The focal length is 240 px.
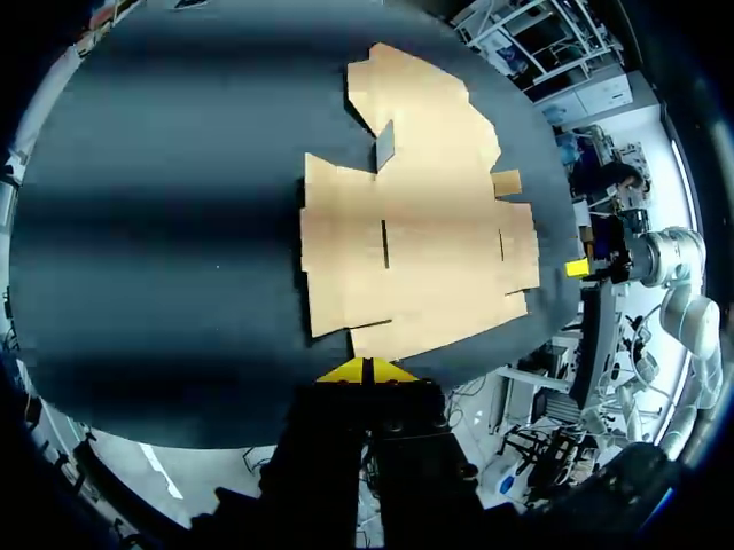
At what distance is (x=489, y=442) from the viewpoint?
1.492m

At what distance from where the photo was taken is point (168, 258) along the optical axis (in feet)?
0.439

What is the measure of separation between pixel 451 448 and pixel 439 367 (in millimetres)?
203

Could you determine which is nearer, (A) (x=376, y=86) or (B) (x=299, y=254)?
(B) (x=299, y=254)

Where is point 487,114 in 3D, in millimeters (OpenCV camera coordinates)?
(213, -278, 331)

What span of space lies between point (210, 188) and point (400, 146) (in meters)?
0.187

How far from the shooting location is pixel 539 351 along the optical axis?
63.13 inches

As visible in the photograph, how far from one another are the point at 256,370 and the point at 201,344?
0.047m

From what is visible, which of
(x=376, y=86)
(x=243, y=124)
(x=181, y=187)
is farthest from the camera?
(x=376, y=86)

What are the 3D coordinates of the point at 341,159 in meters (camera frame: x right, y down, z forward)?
(-0.025, -0.098, 0.201)

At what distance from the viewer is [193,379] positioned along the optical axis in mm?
135

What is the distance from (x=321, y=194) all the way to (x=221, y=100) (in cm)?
14.1

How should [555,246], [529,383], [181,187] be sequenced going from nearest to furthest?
[181,187] → [555,246] → [529,383]

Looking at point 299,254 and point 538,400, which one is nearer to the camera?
point 299,254

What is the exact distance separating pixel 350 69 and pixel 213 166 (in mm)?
184

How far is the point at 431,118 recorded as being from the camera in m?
0.256

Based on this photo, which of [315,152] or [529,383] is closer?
[315,152]

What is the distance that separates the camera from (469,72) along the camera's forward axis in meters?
0.331

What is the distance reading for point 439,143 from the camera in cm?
25.7

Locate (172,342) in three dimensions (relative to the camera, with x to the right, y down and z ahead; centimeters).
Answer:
(-14.7, 5.5, 13.1)

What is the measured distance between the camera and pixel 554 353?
1.535 metres

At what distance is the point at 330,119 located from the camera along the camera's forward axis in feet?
0.650

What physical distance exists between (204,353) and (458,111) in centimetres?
41.4
